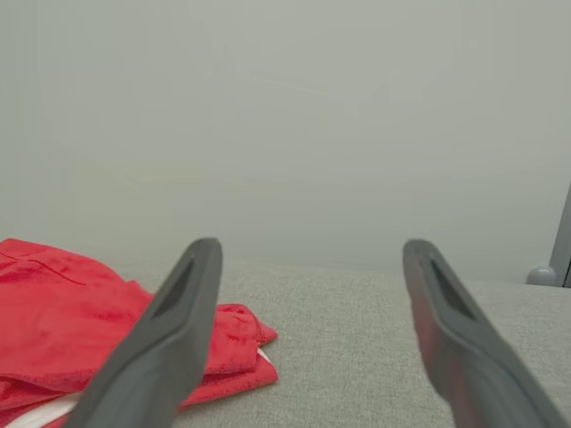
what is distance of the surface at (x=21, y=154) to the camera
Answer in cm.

about 78.9 cm

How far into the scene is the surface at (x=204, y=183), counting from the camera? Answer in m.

about 0.739 m

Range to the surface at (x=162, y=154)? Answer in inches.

about 29.0 in

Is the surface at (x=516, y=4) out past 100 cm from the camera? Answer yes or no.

no

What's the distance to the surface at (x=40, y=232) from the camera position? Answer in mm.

about 838 mm

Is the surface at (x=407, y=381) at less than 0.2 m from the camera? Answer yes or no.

no

